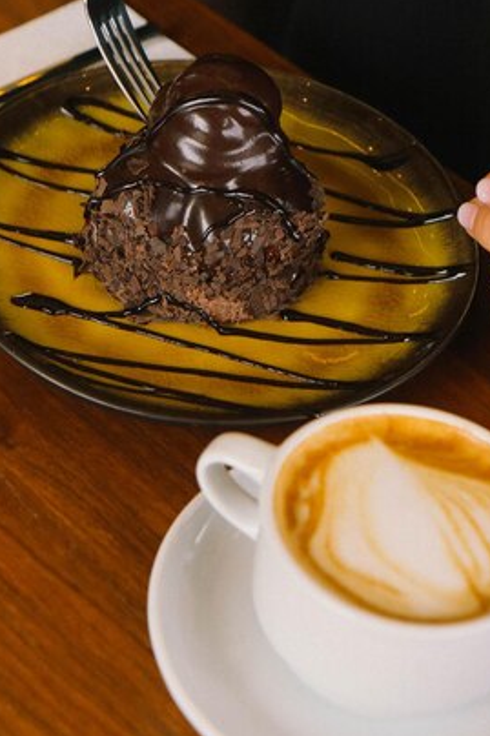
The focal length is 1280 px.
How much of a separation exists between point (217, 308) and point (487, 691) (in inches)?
13.2

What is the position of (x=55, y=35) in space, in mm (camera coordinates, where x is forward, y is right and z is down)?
(1071, -159, -279)

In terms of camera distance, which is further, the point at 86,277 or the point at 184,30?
the point at 184,30

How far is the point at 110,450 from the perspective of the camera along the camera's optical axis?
77cm

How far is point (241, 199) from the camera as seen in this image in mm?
830

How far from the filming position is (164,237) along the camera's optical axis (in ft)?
2.73

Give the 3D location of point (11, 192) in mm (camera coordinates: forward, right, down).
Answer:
(902, -164, -123)

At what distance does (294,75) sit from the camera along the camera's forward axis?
102 cm

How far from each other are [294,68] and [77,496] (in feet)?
1.61

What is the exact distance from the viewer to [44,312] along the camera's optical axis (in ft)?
2.68

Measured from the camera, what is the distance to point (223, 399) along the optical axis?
0.77 meters

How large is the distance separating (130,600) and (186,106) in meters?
0.32

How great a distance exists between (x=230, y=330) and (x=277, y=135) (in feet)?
0.43

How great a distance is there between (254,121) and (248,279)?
102 mm

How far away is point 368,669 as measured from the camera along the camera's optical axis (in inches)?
22.2

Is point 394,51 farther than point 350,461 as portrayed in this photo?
Yes

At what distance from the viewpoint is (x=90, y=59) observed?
1050 millimetres

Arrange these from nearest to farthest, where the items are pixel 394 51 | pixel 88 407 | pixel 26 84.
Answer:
pixel 88 407
pixel 26 84
pixel 394 51

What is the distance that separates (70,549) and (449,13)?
76 cm

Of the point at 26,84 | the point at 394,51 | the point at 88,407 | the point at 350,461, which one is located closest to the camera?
the point at 350,461

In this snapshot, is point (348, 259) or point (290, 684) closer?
point (290, 684)

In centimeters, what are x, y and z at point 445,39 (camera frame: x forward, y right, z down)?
(126, 20, -33)

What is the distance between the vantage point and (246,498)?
0.65 m
